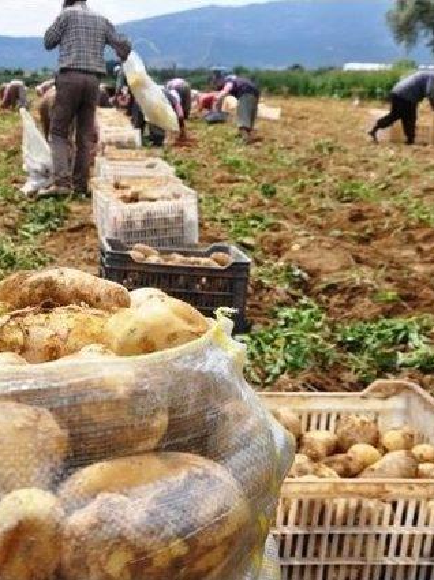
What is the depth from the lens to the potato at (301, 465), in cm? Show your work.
Opposite edges: (289, 470), (314, 470)
Physical span across the view ≈ 8.8 cm
Apparent span = 314 − 289 = 25 px
Focal length ≈ 840 px
Distance = focal length × physical span / apparent span = 840 × 8.8 / 25 = 295.7 cm
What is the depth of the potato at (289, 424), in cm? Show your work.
Opposite edges: (272, 409), (300, 440)
Physical span across the view ≈ 16.4 cm
Apparent span = √((300 − 272)² + (440 − 409)²) = 42 px
Distance = focal length × physical span / apparent span = 840 × 16.4 / 42 = 328.0 cm
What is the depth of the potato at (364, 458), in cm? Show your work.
Opposite edges: (349, 467), (377, 448)
Physical span across the view ≈ 12.6 cm
Apparent span = √((377 − 349)² + (467 − 448)²) = 34 px
Distance = focal length × physical span / apparent span = 840 × 12.6 / 34 = 311.3 cm
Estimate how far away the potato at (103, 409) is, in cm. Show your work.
Opposite edges: (38, 403), (167, 403)
Physical span across the view ≈ 27.2 cm
Apparent span = 167 − 38 = 129 px
Distance = focal length × physical span / apparent span = 840 × 27.2 / 129 = 177.1 cm
